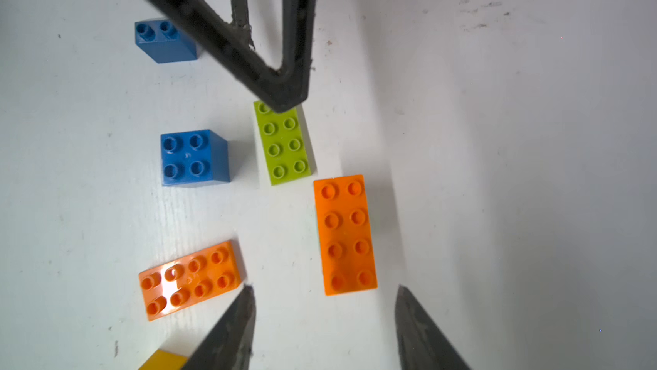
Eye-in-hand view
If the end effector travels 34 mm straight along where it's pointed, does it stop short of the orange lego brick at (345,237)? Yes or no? yes
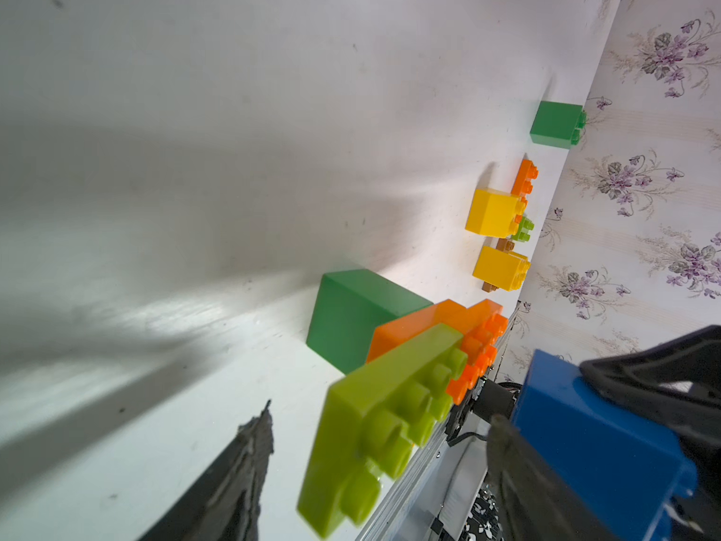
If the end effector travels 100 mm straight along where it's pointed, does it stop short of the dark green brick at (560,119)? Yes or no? yes
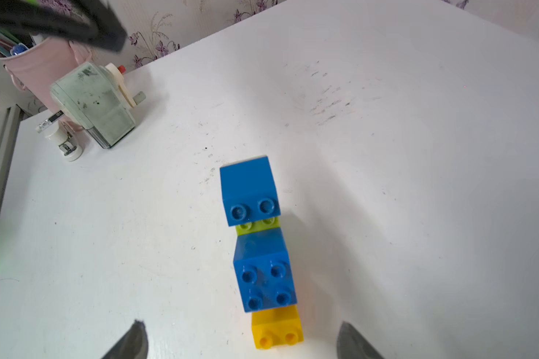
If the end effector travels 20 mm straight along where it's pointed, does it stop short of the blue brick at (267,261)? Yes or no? yes
